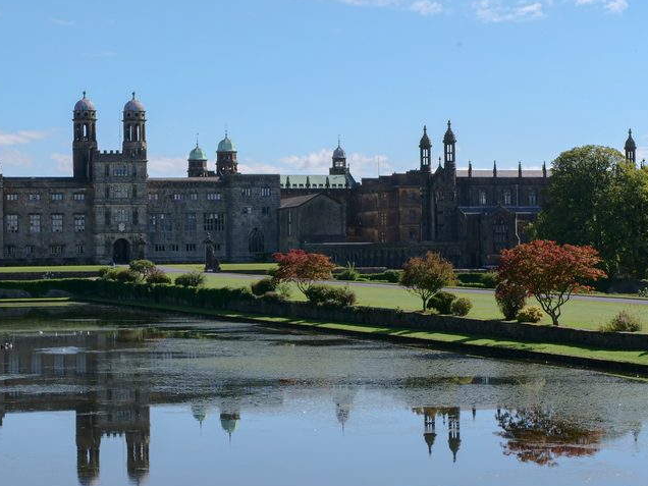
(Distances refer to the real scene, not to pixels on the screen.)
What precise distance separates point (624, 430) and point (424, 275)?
2682cm

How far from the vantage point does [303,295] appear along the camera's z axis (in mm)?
67712

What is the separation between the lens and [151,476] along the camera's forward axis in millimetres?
21055

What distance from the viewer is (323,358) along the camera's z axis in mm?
41285

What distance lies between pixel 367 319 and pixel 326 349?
9.58 m

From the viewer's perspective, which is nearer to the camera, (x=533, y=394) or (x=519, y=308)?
(x=533, y=394)

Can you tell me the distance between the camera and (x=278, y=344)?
1857 inches

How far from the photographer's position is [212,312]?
2669 inches

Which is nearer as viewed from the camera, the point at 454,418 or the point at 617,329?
the point at 454,418

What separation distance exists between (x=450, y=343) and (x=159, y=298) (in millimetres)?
36214

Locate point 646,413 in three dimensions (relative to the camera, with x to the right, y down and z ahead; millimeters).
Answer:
(7475, 3946, 27157)

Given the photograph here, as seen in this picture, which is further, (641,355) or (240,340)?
(240,340)

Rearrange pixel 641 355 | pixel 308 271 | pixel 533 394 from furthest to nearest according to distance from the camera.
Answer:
pixel 308 271
pixel 641 355
pixel 533 394

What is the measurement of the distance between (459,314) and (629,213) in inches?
1295

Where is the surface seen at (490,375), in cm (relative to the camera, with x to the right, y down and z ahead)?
(504, 401, 3523)

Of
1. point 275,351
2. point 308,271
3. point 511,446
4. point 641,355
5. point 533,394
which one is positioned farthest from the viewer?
point 308,271

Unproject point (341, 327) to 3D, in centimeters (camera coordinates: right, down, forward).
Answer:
(81, 388, 5302)

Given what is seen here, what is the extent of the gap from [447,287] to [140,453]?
54.1 metres

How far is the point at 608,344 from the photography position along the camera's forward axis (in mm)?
39084

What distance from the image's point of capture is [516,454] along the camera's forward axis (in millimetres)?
22748

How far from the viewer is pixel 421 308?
183 ft

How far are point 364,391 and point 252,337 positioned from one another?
19433 mm

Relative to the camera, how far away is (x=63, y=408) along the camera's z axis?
2942 cm
